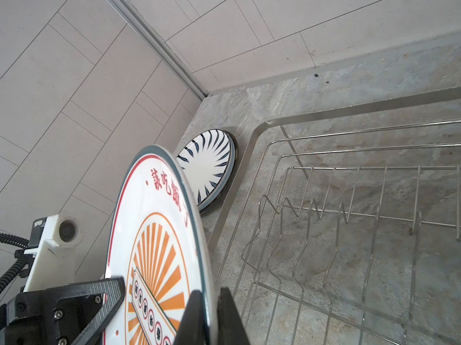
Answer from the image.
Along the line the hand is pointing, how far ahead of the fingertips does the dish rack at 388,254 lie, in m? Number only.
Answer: 0.135
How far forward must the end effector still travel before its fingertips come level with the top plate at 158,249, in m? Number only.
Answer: 0.052
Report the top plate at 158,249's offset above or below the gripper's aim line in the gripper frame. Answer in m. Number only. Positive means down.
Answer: 0.028
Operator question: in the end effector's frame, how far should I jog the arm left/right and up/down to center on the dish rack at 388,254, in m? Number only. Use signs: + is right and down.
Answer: (0.199, 0.116)
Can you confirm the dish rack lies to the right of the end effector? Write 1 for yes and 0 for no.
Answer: 1
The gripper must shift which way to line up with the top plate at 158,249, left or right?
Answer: left
